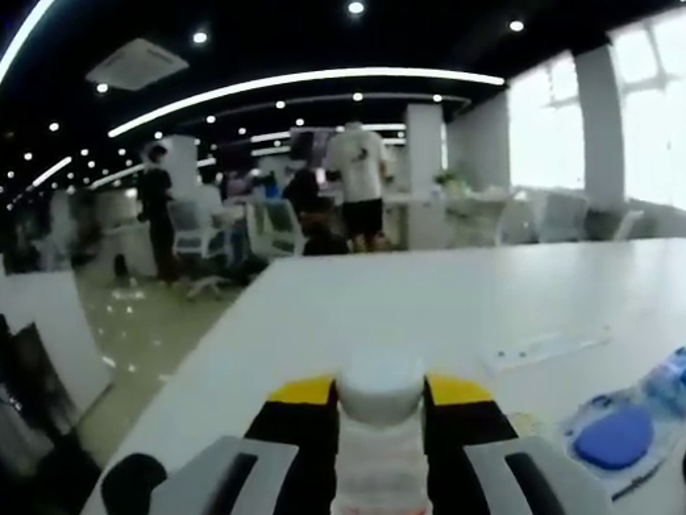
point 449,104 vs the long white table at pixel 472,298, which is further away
point 449,104
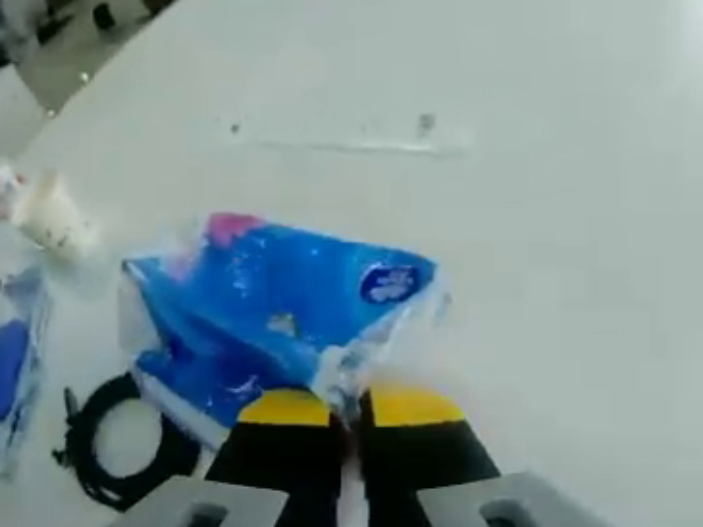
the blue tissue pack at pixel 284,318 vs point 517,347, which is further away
point 517,347
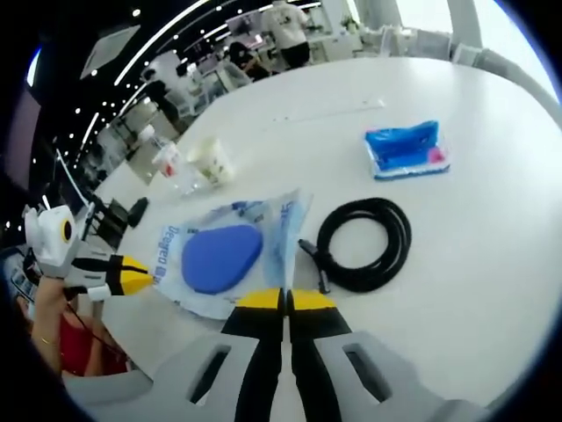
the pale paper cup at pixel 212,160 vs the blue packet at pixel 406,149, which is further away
pale paper cup
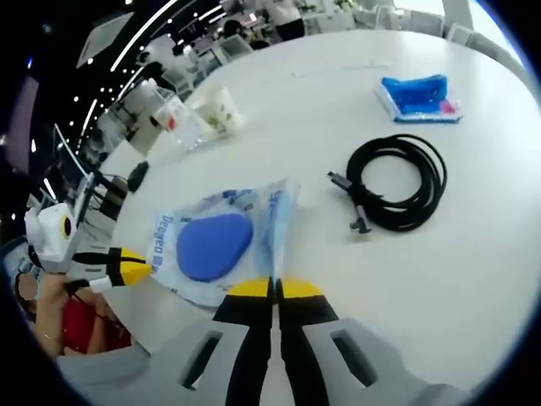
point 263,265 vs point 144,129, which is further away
point 144,129
